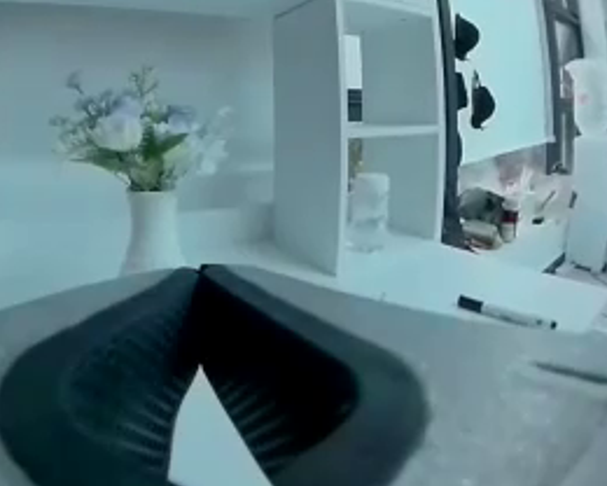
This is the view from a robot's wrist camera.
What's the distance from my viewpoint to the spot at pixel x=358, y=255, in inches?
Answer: 29.2 in.
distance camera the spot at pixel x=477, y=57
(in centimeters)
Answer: Close to 191.3 cm.
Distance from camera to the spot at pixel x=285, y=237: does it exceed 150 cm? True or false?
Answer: false
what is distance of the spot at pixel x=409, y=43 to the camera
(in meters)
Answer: Roughly 0.711 m.
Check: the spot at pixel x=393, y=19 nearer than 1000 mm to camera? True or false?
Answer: true
